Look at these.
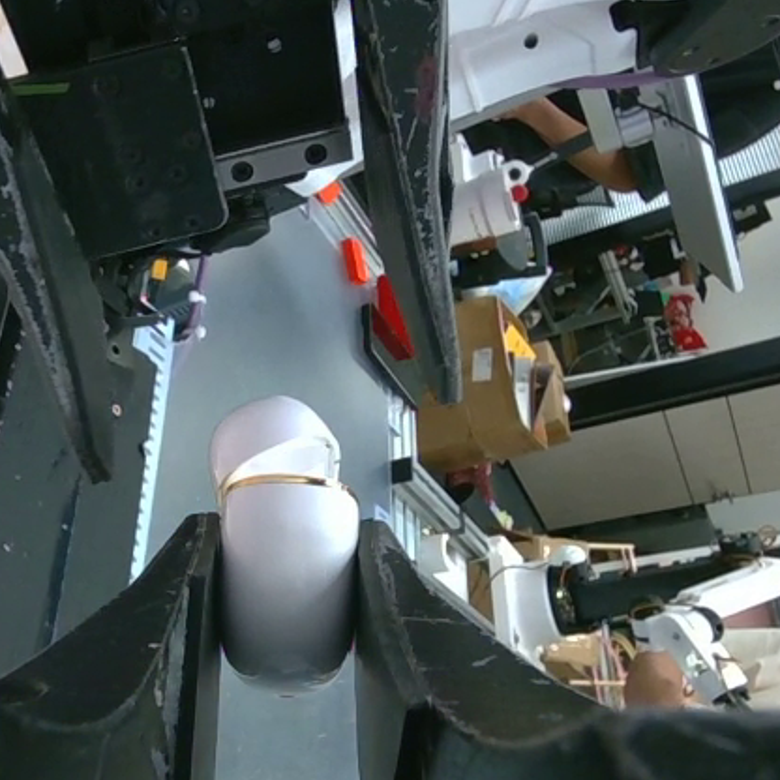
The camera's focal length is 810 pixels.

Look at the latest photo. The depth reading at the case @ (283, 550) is 0.121 m.
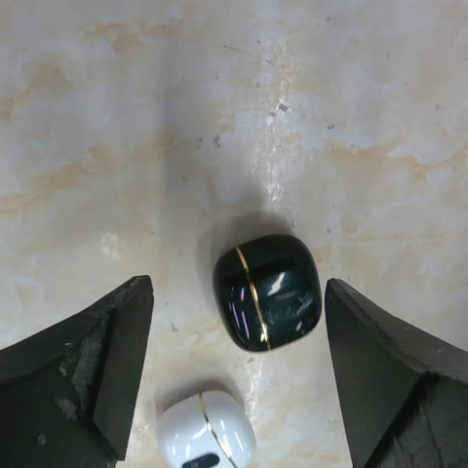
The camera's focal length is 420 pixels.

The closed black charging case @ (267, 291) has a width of 0.042 m.
